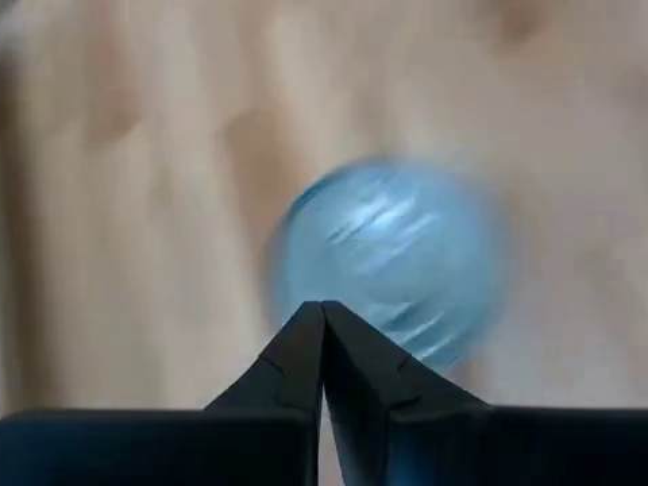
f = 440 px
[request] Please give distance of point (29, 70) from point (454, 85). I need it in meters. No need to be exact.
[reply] Close to 0.26 meters.
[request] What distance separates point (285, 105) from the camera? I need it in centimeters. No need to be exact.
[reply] It's roughly 22 centimeters from the lens.
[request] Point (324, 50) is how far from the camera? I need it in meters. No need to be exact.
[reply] I'd estimate 0.22 meters.
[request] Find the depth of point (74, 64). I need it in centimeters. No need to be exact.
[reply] Estimated at 26 centimeters.
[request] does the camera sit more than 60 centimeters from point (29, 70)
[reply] no
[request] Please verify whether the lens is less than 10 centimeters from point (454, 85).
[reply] no
